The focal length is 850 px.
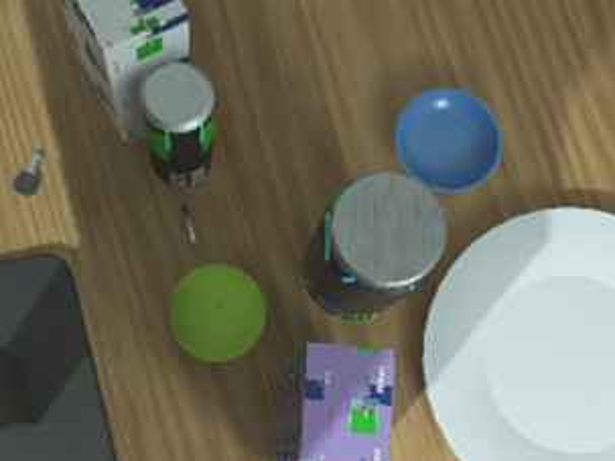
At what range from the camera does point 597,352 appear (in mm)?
731

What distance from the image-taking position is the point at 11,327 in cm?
67.1

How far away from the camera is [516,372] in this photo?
71.8 cm

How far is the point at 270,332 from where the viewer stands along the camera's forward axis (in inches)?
27.79

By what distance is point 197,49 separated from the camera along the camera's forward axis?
76.2cm

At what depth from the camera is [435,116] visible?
0.77m

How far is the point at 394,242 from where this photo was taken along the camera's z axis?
23.05 inches

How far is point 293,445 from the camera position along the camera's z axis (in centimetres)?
56.3

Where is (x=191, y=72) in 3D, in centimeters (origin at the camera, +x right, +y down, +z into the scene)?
(-8.2, -11.2, 61.2)

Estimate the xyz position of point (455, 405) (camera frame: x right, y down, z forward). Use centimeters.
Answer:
(12.3, 14.4, 69.6)

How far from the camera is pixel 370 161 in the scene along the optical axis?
75.5 cm
